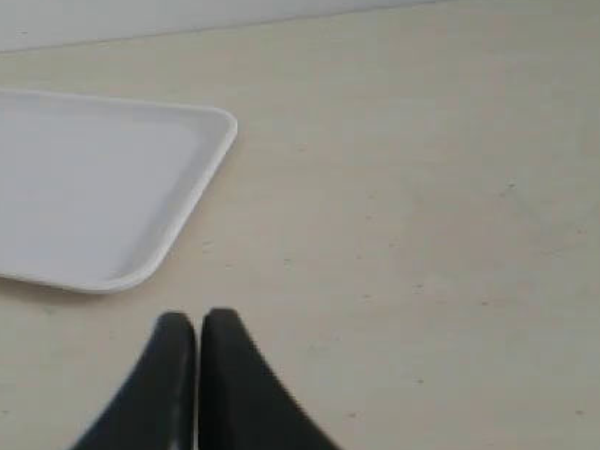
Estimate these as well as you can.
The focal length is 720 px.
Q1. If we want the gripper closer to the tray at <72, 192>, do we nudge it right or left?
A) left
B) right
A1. A

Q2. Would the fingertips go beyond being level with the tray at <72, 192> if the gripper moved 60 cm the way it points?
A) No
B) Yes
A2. B

